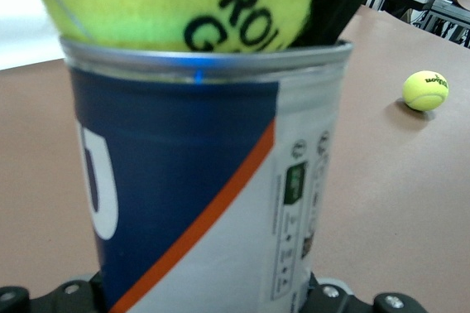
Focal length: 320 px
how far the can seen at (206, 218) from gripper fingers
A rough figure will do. 4 in.
